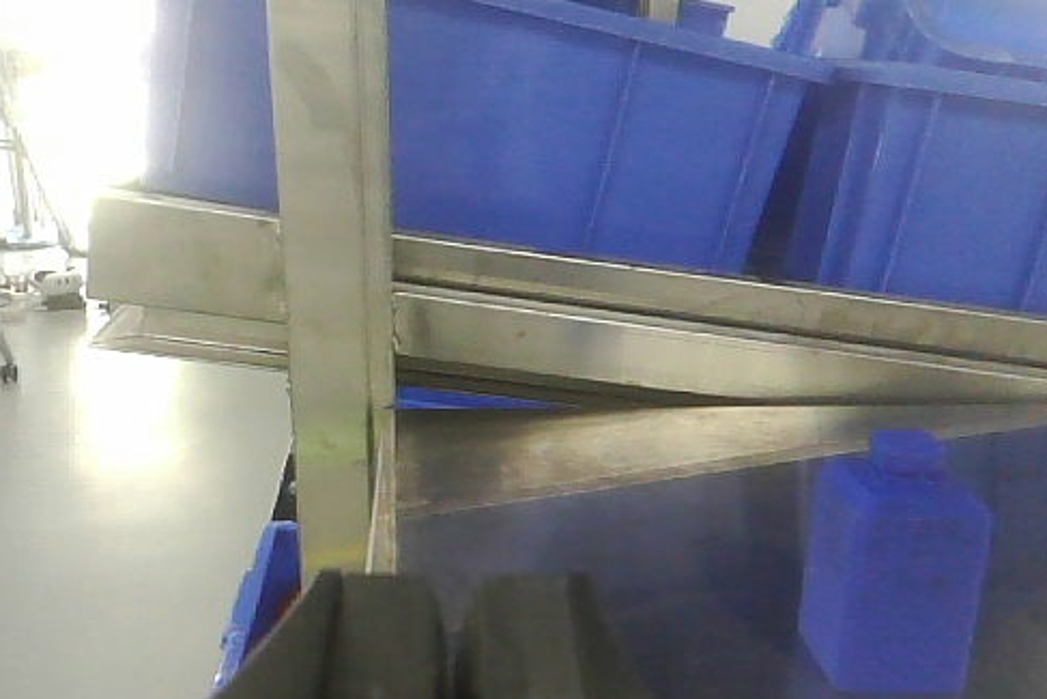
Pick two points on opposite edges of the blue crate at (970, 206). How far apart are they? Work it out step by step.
Real size: about 14.7 cm
Opposite edges: (957, 301), (989, 75)
Size in pixels = sqrt((989 - 957)^2 + (301 - 75)^2) = 228 px
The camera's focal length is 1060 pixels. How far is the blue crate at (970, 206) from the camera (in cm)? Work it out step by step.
Depth = focal length * real size / size in pixels = 1060 * 14.7 / 228 = 68.3 cm
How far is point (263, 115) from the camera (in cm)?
68.6
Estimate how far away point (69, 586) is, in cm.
196.8
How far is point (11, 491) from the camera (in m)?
2.370
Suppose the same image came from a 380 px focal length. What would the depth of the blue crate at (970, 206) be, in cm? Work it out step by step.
Depth = focal length * real size / size in pixels = 380 * 14.7 / 228 = 24.5 cm
